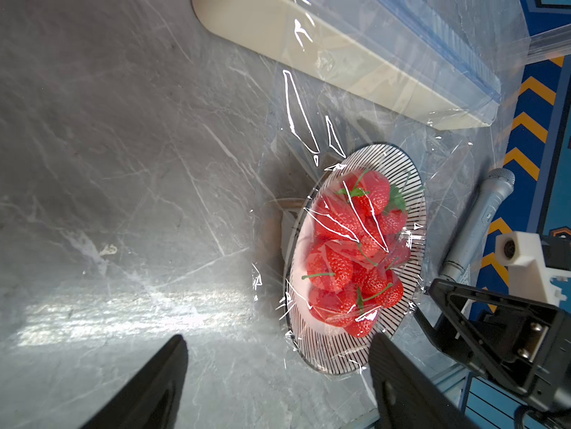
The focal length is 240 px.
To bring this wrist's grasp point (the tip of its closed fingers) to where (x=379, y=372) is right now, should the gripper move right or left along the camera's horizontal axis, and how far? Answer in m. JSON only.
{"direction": "right", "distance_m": 0.037}

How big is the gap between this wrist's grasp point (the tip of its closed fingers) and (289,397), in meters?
0.190

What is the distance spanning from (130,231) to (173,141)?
57mm

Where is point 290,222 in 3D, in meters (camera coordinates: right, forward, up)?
(0.004, 0.210, -0.006)

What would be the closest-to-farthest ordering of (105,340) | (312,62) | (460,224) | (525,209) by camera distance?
(105,340) → (312,62) → (460,224) → (525,209)

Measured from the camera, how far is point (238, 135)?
17.1 cm

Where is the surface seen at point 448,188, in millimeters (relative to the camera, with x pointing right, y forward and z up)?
(264, 395, 40)

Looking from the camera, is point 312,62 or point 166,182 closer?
point 166,182

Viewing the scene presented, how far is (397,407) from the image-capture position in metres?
0.082

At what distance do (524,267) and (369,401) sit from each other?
0.246 metres

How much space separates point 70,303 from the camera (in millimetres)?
128

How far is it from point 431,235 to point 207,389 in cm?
36.2

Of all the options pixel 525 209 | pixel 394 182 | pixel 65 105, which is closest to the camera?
pixel 65 105

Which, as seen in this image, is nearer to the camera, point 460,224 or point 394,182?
point 394,182

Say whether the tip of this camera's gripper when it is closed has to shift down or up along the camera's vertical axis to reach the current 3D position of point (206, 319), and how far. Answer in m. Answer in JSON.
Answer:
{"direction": "down", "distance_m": 0.023}

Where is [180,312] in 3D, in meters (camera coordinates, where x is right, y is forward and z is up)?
(-0.073, 0.165, -0.063)

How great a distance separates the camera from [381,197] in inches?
8.24

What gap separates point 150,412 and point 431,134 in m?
0.394

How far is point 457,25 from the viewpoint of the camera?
343 millimetres

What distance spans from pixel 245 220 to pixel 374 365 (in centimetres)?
12.2

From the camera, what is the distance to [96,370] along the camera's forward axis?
140 millimetres

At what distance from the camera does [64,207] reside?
121 mm

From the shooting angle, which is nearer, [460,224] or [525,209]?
[460,224]

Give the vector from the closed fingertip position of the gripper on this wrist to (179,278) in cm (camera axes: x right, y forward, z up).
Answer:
(-7.0, 6.5, 0.9)

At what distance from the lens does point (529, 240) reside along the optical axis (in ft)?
0.805

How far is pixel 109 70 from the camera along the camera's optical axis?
12.4cm

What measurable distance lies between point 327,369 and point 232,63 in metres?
0.236
